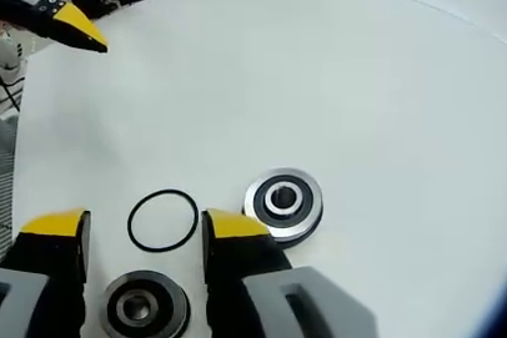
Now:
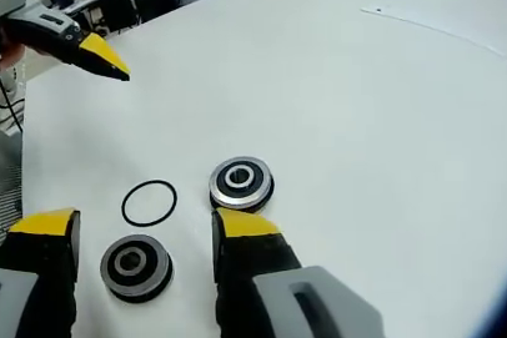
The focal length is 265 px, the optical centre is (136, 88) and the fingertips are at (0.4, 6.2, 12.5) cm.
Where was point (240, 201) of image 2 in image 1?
[283, 233]
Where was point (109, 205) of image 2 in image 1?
[112, 218]
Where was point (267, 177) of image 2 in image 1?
[318, 200]
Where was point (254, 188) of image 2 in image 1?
[301, 216]
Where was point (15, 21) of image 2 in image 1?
out of view
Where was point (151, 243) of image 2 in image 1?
[164, 284]
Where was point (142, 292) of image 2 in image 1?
out of view
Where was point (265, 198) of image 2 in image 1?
[311, 229]
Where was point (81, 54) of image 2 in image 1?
[55, 25]
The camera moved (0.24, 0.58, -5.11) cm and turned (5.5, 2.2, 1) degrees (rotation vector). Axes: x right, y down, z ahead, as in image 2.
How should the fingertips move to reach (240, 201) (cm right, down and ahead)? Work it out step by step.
In image 1: (283, 233)
Lens distortion: too large to triangulate
Depth ≈ 14.2 cm
Right of the camera ≈ 6.3 cm
Down from the camera ≈ 6.9 cm
From the fingertips = (right, down, depth) - fingertips = (6.3, 6.9, 14.2) - (0.4, 6.2, 12.5) = (5.9, 0.7, 1.7) cm
Between the fingers? no
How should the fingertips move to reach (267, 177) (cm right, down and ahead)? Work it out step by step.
In image 1: (318, 200)
Lens distortion: too large to triangulate
Depth ≈ 14.8 cm
Right of the camera ≈ 8.4 cm
Down from the camera ≈ 5.7 cm
From the fingertips = (right, down, depth) - fingertips = (8.4, 5.7, 14.8) - (0.4, 6.2, 12.5) = (8.0, -0.5, 2.3) cm
Between the fingers? no
